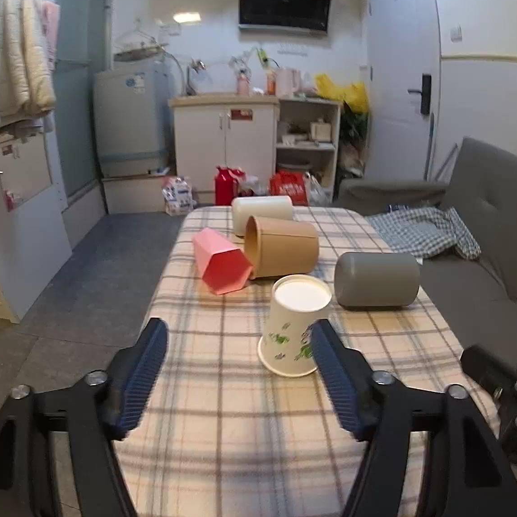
**Width across the pink hexagonal cup at (225, 270), please.
Options: 1.1 inches | 0.2 inches | 0.5 inches | 2.3 inches**
2.3 inches

**Estimate how far from the lens the pink hexagonal cup at (225, 270) is.
Options: 13.9 inches | 6.8 inches**
13.9 inches

**Checking: how far is the tan cup at (280, 247) from my camera right now?
Options: 24.6 inches | 43.7 inches | 13.9 inches**
13.9 inches

